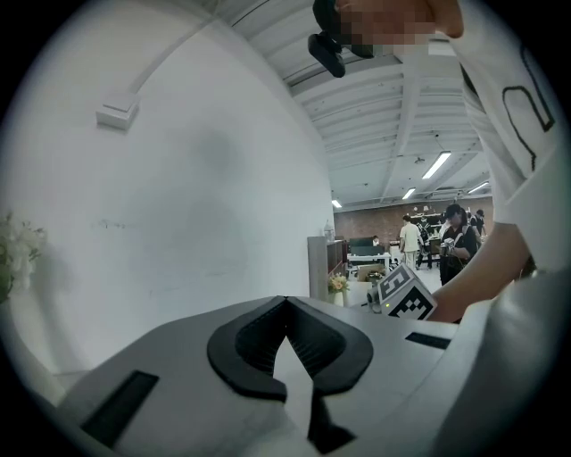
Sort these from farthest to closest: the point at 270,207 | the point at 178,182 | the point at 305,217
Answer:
1. the point at 305,217
2. the point at 270,207
3. the point at 178,182

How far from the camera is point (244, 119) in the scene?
1.632ft

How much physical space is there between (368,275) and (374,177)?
2598 millimetres

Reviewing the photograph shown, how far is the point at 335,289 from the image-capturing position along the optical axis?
2.809ft

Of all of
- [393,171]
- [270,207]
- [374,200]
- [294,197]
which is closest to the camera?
[270,207]

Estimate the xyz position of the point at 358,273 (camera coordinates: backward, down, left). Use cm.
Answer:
(-303.8, 113.2, -177.1)

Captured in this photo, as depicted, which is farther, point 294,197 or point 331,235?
point 331,235

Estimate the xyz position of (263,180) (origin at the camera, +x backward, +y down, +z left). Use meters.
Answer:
(-0.603, -0.222, 0.109)

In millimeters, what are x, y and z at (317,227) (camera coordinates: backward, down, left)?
(-1234, -10, -280)

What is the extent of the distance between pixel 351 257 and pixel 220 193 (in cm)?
364.6

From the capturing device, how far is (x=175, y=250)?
0.28 metres

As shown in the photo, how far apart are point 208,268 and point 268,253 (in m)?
0.29

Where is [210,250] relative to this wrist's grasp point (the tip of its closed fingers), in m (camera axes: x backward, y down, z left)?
(-0.257, 0.013, 0.237)

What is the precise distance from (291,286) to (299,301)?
71.2 centimetres

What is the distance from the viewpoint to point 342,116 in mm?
1492

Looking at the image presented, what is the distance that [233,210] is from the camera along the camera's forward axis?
0.45 m

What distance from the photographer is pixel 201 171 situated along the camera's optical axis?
13.74 inches

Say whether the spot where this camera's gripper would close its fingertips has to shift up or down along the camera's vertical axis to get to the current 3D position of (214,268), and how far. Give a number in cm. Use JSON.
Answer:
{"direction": "down", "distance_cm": 6.9}

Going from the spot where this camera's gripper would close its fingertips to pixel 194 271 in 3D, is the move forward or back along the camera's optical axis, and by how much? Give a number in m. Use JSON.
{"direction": "forward", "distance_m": 0.210}

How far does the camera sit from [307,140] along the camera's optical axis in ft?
4.08

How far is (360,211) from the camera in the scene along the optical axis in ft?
15.75

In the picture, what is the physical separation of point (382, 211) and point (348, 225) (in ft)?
4.65

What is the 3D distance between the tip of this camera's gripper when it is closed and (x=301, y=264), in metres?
0.80

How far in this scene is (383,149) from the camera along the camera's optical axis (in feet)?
6.78

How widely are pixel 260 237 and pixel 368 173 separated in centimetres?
361.9

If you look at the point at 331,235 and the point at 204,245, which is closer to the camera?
the point at 204,245
